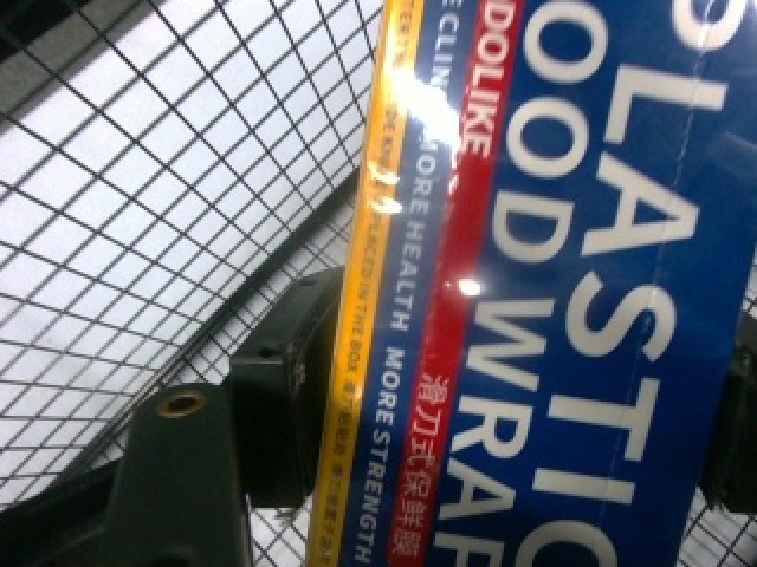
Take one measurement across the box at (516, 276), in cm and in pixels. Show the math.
Actual size ≈ 4.6 cm
Endpoints: (351, 253), (739, 309)
Size in the image = √((739 - 351)² + (309 - 253)²) = 392 px
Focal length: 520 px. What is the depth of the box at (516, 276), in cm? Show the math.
Distance from the camera = focal length · actual size / size in the image = 520 · 4.6 / 392 = 6.1 cm
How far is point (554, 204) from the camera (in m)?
0.058
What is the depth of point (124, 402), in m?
0.195
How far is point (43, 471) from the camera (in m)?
0.186
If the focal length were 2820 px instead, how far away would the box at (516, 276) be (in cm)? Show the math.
Distance from the camera = focal length · actual size / size in the image = 2820 · 4.6 / 392 = 33.1 cm
